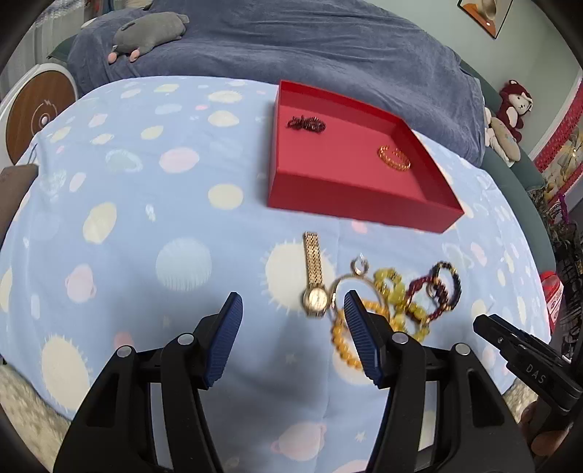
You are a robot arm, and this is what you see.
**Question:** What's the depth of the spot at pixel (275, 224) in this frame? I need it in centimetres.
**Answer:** About 20.4 centimetres.

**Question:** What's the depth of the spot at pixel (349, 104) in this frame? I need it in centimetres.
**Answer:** About 33.6 centimetres.

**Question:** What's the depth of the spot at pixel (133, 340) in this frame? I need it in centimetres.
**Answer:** About 11.9 centimetres.

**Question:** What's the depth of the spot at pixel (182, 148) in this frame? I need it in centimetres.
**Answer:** About 23.2 centimetres.

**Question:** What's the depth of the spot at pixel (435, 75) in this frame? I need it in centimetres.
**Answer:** About 90.5 centimetres.

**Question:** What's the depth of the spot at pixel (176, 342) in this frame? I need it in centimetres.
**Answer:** About 7.0 centimetres.

